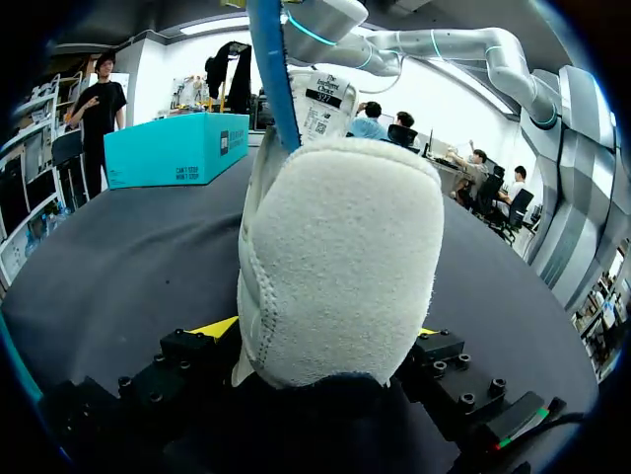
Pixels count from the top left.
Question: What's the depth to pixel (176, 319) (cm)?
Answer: 11.9

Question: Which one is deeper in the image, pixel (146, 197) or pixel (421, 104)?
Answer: pixel (421, 104)

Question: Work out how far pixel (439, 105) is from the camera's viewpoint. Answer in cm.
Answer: 251.3

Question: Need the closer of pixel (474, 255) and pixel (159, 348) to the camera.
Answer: pixel (159, 348)

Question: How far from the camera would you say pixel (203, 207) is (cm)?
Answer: 26.9

